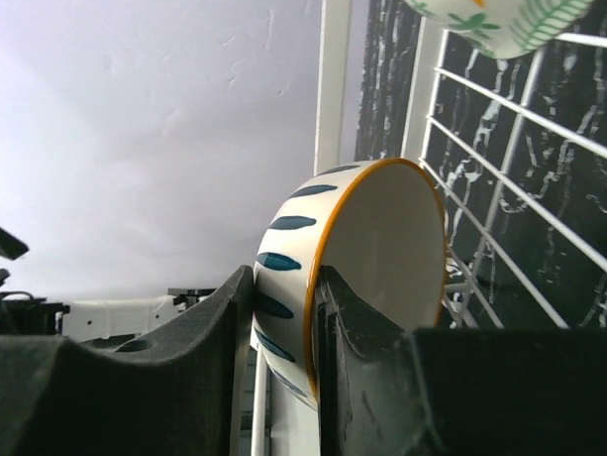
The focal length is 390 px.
<question>How far is pixel (370, 232) located from pixel (543, 206)?
a: 9 cm
b: 6 cm</question>
<answer>a</answer>
<question>From where the camera sits, does pixel (543, 206) lie nearer than pixel (270, 304)?
a: No
b: Yes</question>
<answer>a</answer>
<question>In the actual world, pixel (270, 304) is how far from pixel (335, 88)?
a: 54 cm
b: 12 cm
c: 115 cm
d: 26 cm</question>
<answer>b</answer>
